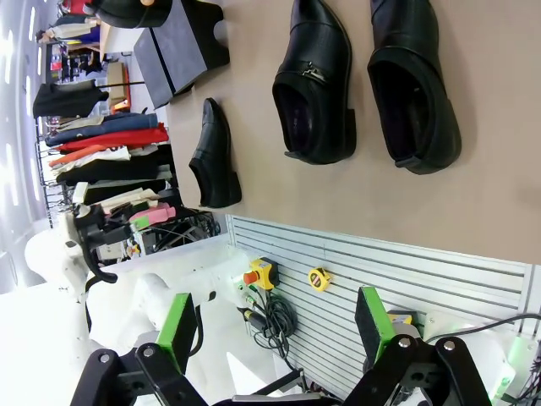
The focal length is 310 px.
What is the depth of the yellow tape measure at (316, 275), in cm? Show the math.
Physical span ≈ 5.7 cm
Edges: (311, 270), (326, 286)
Apparent span = √((326 − 311)² + (286 − 270)²) = 22 px
Distance = focal length × physical span ÷ apparent span = 310 × 5.7 ÷ 22 = 80.3 cm
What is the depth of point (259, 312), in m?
1.090
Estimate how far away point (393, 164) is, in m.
0.393
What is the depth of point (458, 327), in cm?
46.8
